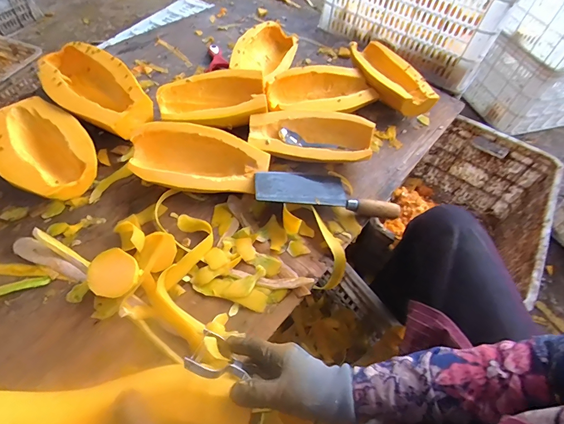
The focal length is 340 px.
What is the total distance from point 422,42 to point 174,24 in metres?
0.710

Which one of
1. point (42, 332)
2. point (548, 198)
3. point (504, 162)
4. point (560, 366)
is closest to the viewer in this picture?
point (560, 366)

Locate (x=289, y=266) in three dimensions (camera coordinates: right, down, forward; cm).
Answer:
(1.3, 9.1, 56.5)

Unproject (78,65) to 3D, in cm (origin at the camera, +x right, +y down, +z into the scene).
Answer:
(-45.2, -32.5, 75.1)

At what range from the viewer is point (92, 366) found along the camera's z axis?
17.59 inches

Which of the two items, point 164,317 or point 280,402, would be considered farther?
point 164,317

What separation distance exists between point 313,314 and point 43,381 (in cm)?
49.3

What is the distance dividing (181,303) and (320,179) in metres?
0.342

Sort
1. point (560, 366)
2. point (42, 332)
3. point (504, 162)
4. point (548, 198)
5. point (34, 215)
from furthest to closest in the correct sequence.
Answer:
point (504, 162), point (548, 198), point (34, 215), point (42, 332), point (560, 366)

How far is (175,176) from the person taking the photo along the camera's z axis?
1.946 feet

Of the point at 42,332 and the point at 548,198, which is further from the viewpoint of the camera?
the point at 548,198

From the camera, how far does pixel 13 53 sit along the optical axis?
3.439 ft

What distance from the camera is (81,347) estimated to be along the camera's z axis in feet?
1.509

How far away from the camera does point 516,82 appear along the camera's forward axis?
4.337ft

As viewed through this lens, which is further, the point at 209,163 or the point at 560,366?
the point at 209,163

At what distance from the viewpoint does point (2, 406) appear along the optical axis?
1.088 feet

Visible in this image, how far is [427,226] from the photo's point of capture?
50.9cm

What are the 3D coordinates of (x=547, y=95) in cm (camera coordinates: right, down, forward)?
(96.3, -42.1, 122.7)

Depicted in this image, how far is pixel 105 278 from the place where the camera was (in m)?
0.484

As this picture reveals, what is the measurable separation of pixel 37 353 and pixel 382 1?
3.659 feet

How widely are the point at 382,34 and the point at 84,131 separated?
34.33 inches

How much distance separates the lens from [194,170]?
0.642m

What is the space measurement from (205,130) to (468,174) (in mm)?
881
